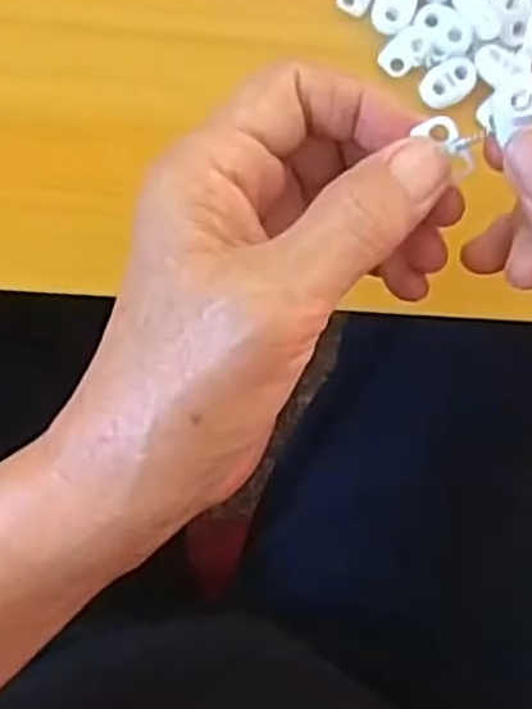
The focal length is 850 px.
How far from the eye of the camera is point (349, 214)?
20.2 cm

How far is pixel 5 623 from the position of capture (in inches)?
9.24

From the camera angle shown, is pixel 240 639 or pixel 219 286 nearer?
pixel 219 286

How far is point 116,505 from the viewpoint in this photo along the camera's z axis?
0.21m

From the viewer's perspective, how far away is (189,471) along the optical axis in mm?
213

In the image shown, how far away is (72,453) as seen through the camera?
0.22 metres

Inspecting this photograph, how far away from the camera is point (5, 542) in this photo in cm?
22.1

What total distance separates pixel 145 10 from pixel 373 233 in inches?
6.35

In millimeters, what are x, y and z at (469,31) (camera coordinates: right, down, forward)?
(75, -119, 308)

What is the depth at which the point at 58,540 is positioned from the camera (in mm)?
218

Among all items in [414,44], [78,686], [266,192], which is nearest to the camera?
[266,192]

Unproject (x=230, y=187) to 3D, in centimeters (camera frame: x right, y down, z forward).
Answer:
(-0.9, -4.3, 21.5)

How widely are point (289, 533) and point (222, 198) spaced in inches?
10.55

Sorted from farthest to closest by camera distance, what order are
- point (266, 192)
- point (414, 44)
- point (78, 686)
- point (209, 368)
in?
point (78, 686) > point (414, 44) > point (266, 192) > point (209, 368)

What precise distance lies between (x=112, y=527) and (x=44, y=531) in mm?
18

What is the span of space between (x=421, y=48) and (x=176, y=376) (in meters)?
0.18

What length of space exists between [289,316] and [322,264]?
14 millimetres

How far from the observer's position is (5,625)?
236mm

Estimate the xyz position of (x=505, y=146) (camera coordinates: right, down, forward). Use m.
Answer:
(0.061, -0.053, 0.214)

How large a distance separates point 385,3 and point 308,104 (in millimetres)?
110

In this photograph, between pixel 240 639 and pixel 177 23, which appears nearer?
pixel 177 23

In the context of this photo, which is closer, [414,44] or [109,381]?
[109,381]

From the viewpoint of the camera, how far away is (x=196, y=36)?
0.31 metres
